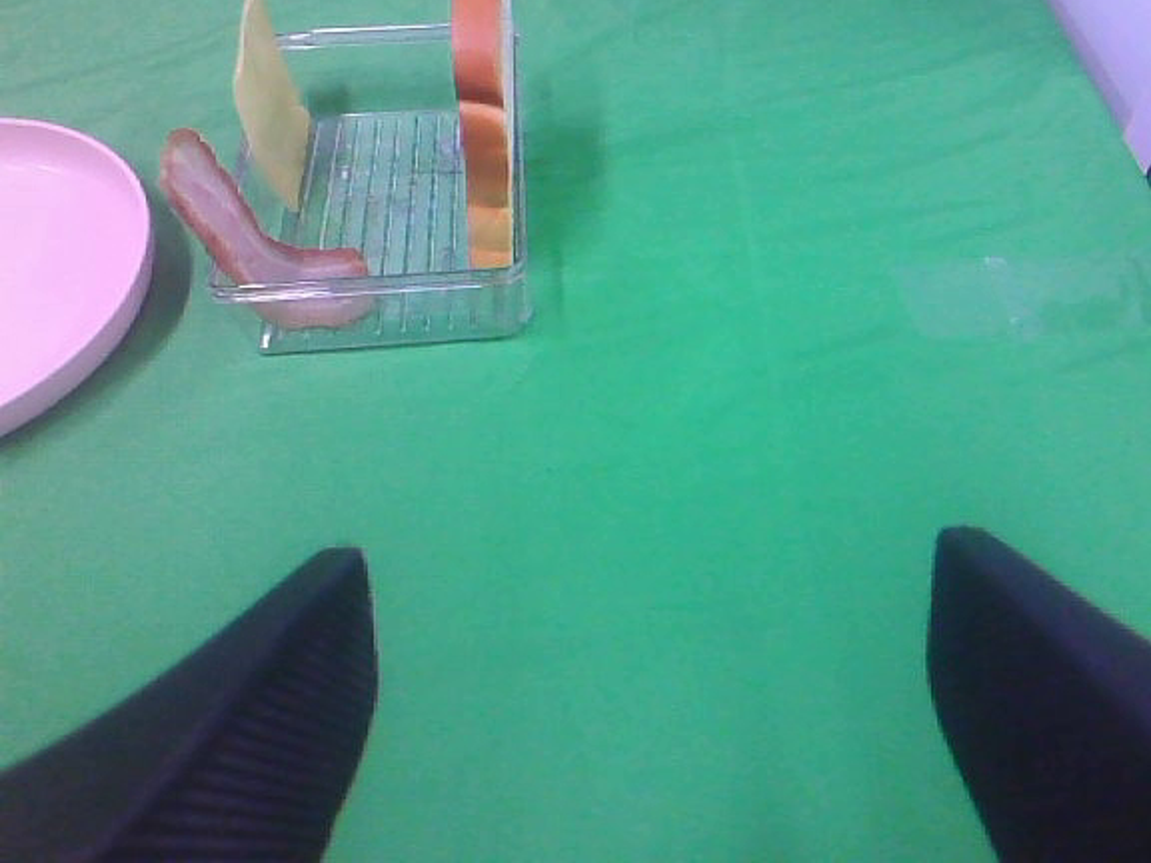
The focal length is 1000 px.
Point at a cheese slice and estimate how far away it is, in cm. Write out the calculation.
Location: (272, 114)
Edge pixels: (242, 18), (300, 194)
Apparent size = √((300 − 242)² + (194 − 18)²) = 185 px
Physical size ≈ 9.0 cm
Distance = focal length × physical size ÷ apparent size = 1000 × 9.0 ÷ 185 = 48.6 cm
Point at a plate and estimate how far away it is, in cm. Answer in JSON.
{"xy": [72, 202], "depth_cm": 50.8}
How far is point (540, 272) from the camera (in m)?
0.49
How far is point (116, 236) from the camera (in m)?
0.49
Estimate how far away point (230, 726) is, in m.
0.08
